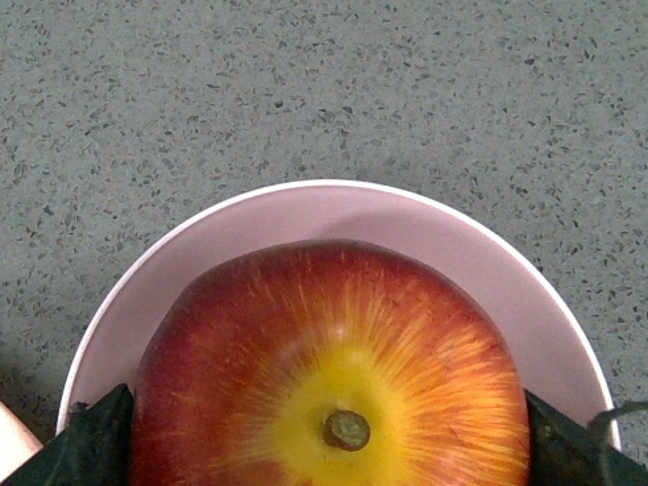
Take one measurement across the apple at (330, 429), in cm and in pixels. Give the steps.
Real size ≈ 6.5 cm
Edge pixels: (132, 429), (527, 429)
Size in pixels = 527 - 132 = 395 px
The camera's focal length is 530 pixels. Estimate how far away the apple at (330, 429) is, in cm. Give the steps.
Distance from the camera = focal length * real size / size in pixels = 530 * 6.5 / 395 = 8.7 cm
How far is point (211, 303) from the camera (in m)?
0.089
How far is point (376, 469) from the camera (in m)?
0.079
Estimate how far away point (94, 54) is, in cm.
19.0
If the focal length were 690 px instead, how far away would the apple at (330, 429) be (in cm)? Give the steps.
Distance from the camera = focal length * real size / size in pixels = 690 * 6.5 / 395 = 11.4 cm
